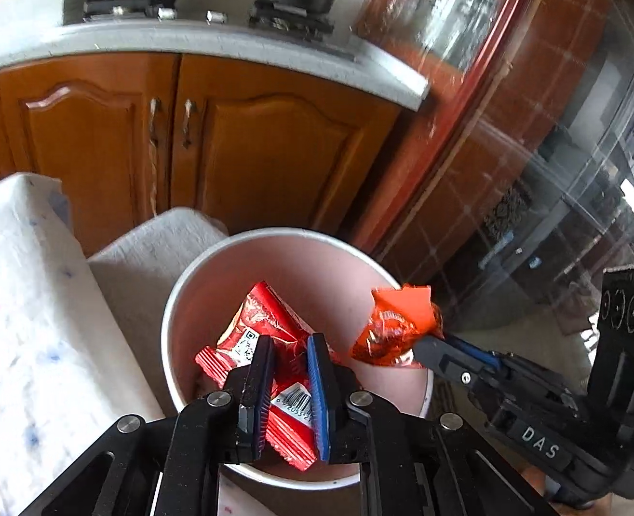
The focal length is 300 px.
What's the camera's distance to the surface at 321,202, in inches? 28.9 in.
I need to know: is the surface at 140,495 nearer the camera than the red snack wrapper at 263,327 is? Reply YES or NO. YES.
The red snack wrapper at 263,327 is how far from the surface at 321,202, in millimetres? 633 mm.
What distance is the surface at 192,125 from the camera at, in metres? 0.509 m.
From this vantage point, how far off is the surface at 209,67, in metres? 0.424 m.
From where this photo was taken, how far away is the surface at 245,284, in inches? 10.3 in.
